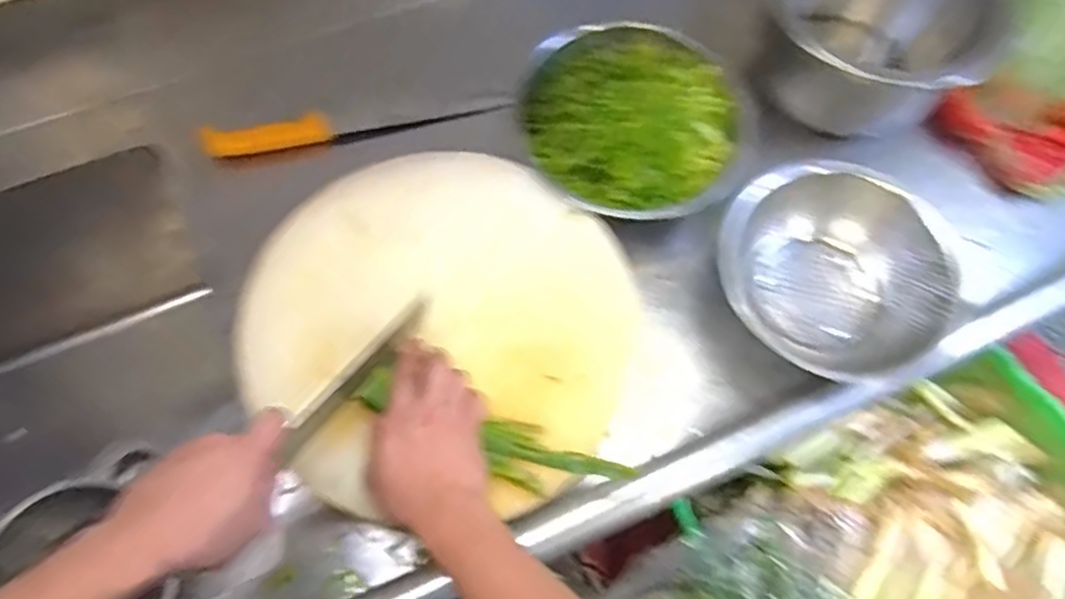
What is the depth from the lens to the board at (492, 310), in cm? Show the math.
Edges: (234, 335), (641, 335)
Actual size across the line of sight ≈ 37.6 cm
Size in the image = 641 - 234 = 407 px
Focal length ≈ 690 px
Depth = focal length × actual size / size in the image = 690 × 37.6 / 407 = 63.7 cm
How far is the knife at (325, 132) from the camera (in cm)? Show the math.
Edges: (199, 144), (512, 104)
Actual size across the line of sight ≈ 37.4 cm
Size in the image = √((512 - 199)² + (144 - 104)²) = 316 px
Depth = focal length × actual size / size in the image = 690 × 37.4 / 316 = 81.7 cm
